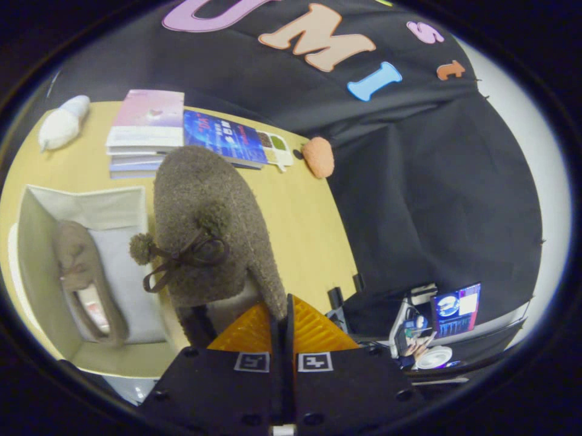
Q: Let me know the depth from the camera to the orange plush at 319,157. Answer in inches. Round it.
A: 30 inches.
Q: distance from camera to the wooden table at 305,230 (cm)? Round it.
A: 63 centimetres.
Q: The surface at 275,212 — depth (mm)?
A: 575 millimetres.
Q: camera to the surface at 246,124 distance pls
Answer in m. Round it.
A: 0.68 metres.
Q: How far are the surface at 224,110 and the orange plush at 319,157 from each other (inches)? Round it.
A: 18 inches.
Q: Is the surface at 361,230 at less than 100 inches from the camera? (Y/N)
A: Y.
